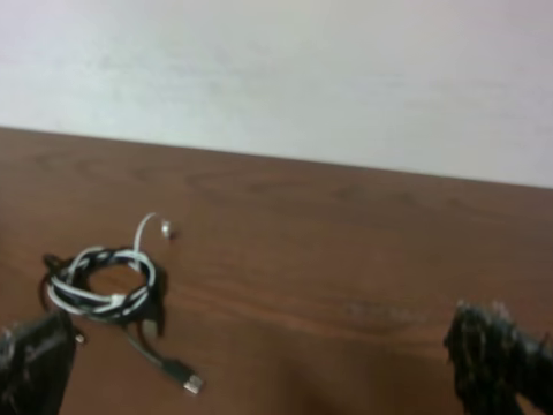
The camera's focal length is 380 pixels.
What is the current distance between the fingertips and the coil near (107,283)? -> 36.7 cm
